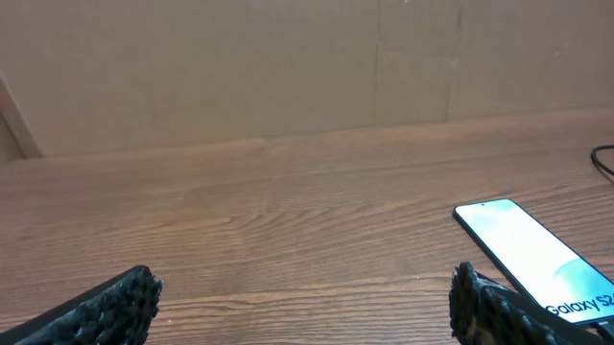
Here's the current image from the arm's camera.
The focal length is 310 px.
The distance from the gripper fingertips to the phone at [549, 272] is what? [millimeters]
296
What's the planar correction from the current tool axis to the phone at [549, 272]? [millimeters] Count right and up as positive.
[221, -134]
